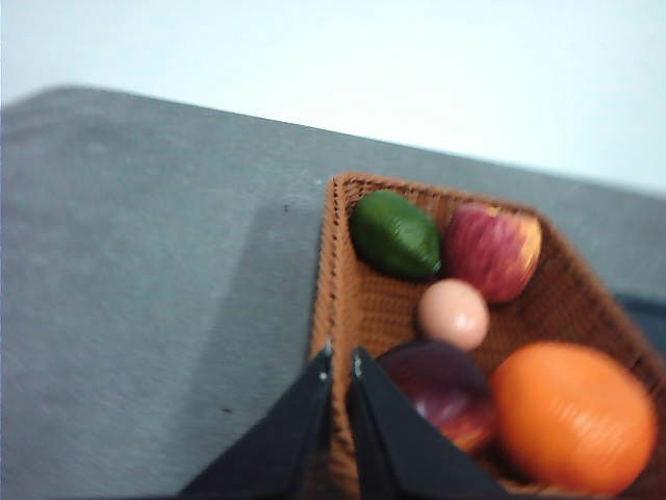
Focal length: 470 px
Question: What distance is the spot at pixel (71,314) from the camera at in cm? Tell me briefly.
Answer: Close to 29.4 cm.

Question: I need the depth offset of the green fruit @ (395,234) relative to the basket @ (332,250), please. (in cm) Tell me briefly.
Answer: About 6.1 cm.

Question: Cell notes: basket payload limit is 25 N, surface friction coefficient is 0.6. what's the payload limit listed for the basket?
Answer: The basket's payload limit is listed as 25 N.

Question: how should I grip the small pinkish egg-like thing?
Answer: Close slowly with light force, since it could crack if it's a real egg.

Question: Range to the dark purple fruit @ (442,392) in cm? Tell me briefly.
Answer: Its depth is about 20.6 cm.

Question: Quick one: depth of the red-yellow apple @ (492,250) in cm? Tell me briefly.
Answer: Roughly 33.8 cm.

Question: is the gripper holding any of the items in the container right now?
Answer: no, none of them

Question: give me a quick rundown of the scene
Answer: A brown woven basket sits on a grey surface with a pale background behind it. Inside are a dark green avocado-like item, a red and yellow fruit, a pinkish-brown egg-shaped item, a dark purple fruit and a large orange one. Dark gripper fingers show at the bottom of the frame.

